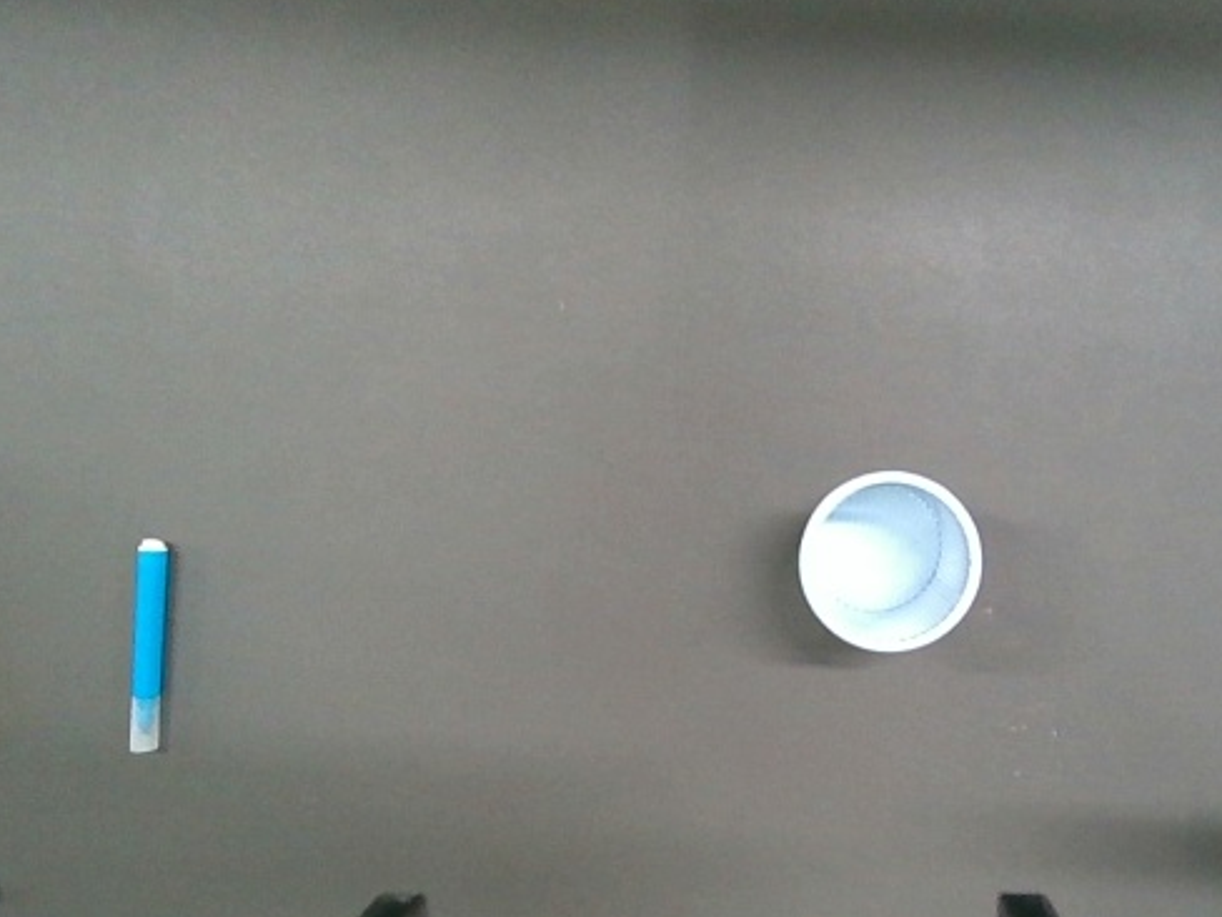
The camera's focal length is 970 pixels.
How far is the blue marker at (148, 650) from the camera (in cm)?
61.9
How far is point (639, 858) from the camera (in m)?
0.61
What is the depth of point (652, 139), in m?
0.55
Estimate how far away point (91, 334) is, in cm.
57.5
